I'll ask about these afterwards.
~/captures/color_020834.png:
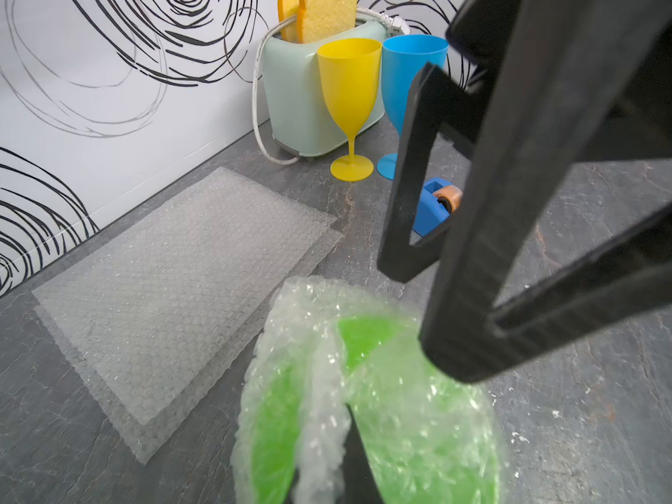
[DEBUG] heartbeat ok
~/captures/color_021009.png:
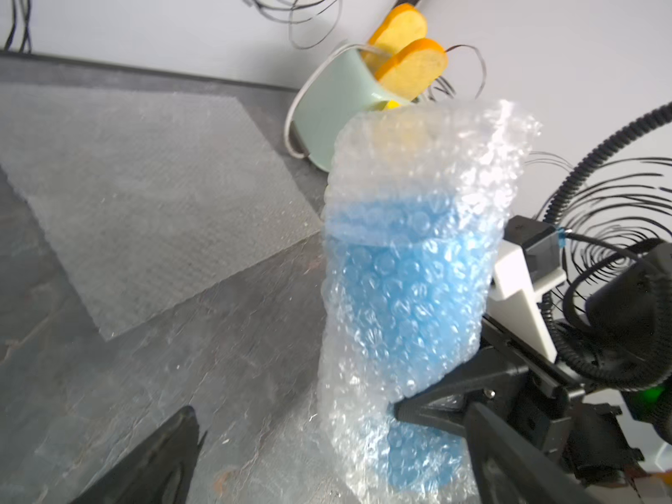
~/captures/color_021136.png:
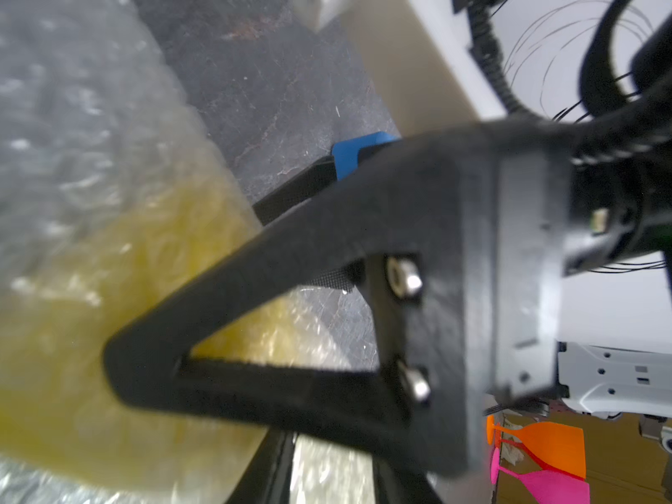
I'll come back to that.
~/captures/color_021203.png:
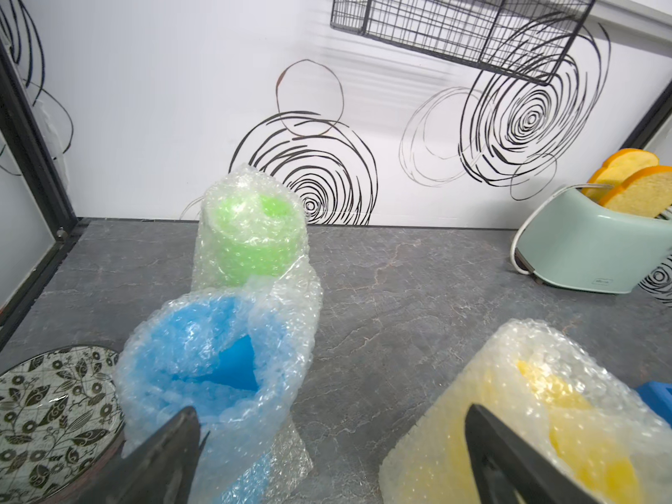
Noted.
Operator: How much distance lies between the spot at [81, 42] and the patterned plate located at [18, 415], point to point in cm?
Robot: 42
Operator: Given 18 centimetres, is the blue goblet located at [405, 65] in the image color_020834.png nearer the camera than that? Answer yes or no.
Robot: No
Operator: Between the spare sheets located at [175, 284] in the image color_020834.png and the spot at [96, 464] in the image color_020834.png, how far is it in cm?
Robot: 17
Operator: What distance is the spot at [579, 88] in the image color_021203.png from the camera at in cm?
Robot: 60
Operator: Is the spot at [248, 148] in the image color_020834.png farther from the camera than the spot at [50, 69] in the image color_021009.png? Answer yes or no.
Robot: Yes
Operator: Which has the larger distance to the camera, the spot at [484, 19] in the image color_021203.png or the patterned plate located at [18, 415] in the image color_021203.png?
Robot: spot at [484, 19] in the image color_021203.png
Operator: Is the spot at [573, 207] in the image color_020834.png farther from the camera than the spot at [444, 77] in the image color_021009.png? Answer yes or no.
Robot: No
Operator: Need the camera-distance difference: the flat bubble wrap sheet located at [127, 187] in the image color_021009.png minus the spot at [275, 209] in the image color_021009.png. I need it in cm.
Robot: -11
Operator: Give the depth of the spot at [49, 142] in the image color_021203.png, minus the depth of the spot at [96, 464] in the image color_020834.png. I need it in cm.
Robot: 18
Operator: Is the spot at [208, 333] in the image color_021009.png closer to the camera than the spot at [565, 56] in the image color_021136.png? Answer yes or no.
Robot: Yes
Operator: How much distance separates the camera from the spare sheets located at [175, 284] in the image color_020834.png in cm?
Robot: 34
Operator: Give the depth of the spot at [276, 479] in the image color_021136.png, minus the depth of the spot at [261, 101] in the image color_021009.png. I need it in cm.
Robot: -44
